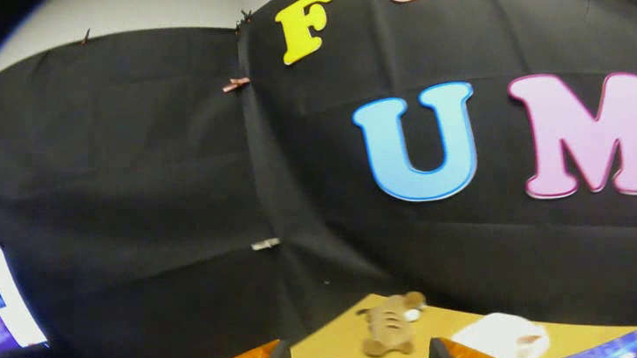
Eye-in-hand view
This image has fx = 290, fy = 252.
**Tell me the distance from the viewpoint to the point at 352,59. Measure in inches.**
~30.7 in

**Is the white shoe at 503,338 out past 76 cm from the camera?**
nope

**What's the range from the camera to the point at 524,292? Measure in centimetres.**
~50.6 cm

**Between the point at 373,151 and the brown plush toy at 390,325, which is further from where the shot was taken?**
the point at 373,151

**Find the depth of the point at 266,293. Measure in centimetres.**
~99.4 cm

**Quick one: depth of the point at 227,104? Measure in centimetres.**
~116.7 cm

